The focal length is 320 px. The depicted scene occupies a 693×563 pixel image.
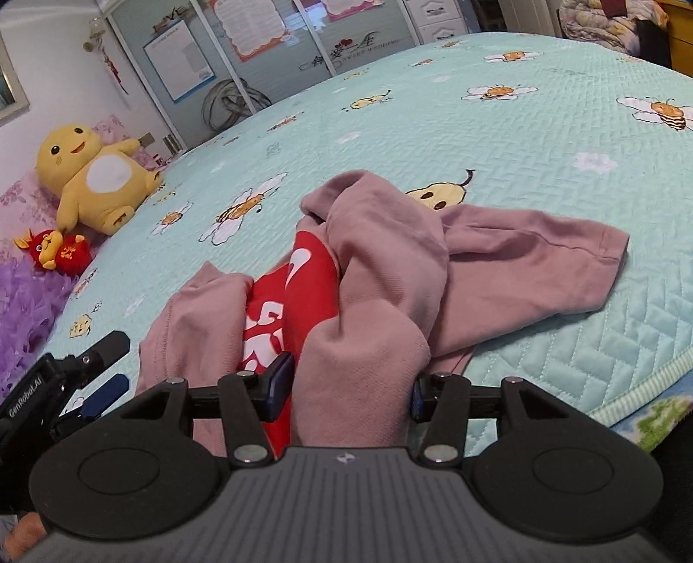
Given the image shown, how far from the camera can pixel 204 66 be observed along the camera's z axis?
187.3 cm

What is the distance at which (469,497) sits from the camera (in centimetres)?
4.4

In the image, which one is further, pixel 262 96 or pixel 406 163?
pixel 262 96

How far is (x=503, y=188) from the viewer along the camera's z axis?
288 millimetres

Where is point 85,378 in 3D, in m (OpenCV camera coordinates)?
(-0.159, 0.058, 0.141)

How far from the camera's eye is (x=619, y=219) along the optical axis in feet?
0.65

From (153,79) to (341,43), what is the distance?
4.904 feet

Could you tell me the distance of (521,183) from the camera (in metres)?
0.28

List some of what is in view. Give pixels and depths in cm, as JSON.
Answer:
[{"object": "bed", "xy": [519, 129], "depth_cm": 36.0}]

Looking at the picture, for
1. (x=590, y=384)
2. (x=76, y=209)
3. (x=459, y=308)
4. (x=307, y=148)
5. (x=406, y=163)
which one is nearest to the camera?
(x=590, y=384)

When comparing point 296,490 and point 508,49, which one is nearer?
point 296,490

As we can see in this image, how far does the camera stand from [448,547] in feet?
0.11

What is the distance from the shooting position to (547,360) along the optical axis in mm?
161

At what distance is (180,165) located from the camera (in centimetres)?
134.8

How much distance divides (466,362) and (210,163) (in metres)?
1.08

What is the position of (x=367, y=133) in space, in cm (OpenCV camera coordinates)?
(3.6, -27.5, 55.2)

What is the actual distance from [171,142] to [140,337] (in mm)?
2082

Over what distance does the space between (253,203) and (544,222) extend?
0.45 m
